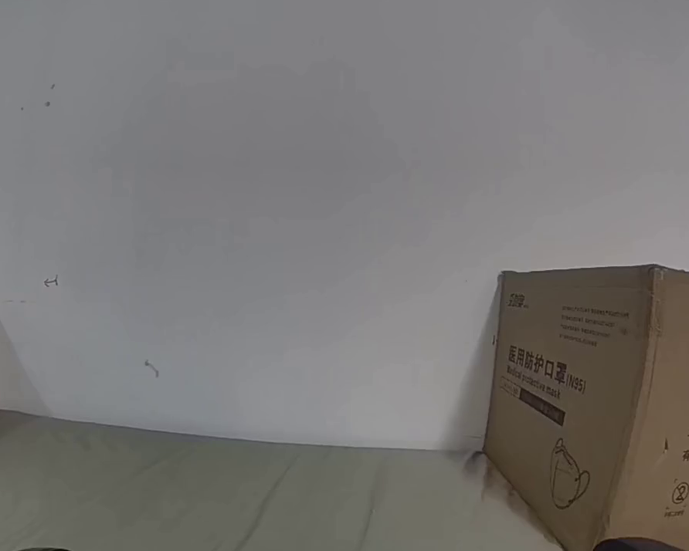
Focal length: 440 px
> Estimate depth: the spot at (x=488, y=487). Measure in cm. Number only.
87.3
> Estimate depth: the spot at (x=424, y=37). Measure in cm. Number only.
115.2
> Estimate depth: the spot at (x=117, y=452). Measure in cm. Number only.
88.7
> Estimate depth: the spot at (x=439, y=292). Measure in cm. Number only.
113.8
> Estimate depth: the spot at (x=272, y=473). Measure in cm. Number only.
87.8
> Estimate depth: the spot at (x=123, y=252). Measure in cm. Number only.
110.8
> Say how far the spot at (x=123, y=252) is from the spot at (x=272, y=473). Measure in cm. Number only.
71.0
